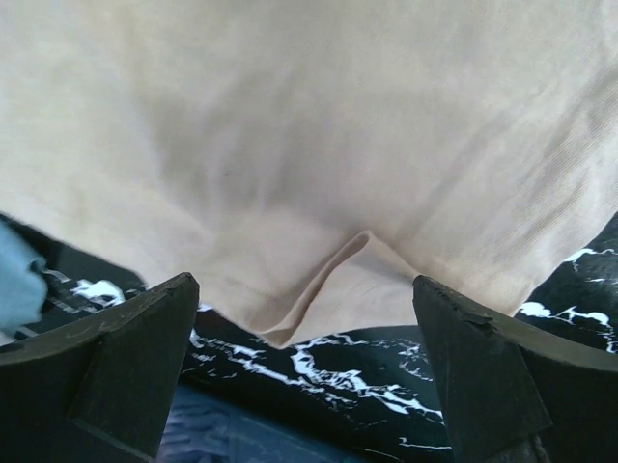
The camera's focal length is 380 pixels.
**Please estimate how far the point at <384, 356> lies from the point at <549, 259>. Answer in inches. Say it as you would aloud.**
four inches

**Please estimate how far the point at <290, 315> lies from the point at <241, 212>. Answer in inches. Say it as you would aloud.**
two inches

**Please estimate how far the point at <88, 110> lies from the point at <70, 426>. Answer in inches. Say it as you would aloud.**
six inches

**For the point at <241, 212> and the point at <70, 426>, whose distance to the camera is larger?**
the point at <241, 212>

